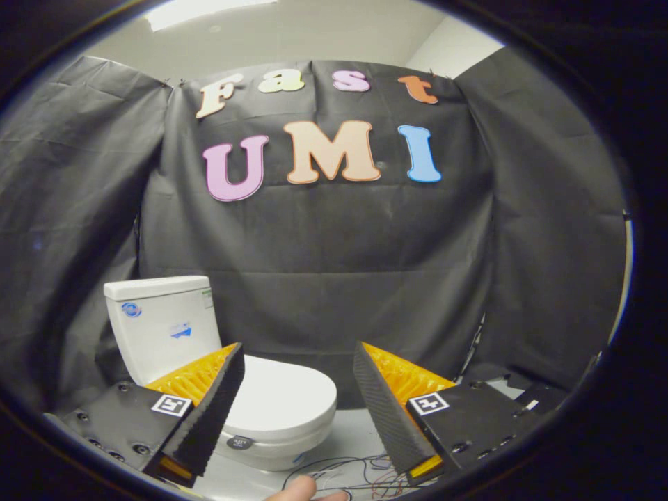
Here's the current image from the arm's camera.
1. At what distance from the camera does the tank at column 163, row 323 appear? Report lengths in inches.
17.7
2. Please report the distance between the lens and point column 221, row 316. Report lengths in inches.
31.6
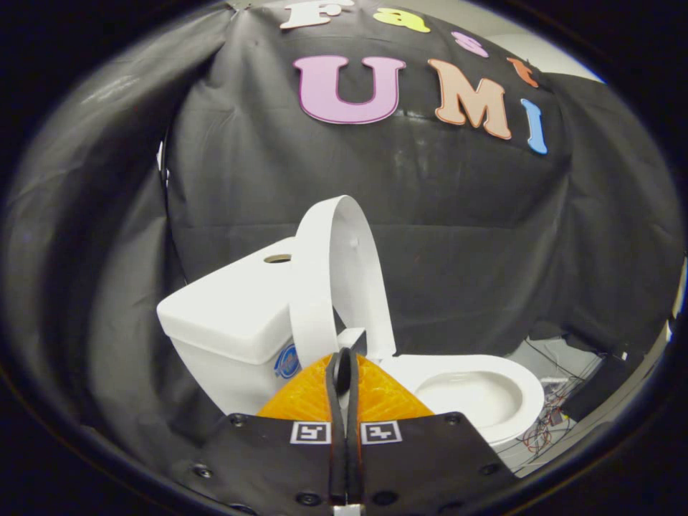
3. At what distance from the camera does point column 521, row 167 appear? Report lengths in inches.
24.1
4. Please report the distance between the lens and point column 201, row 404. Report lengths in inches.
12.6
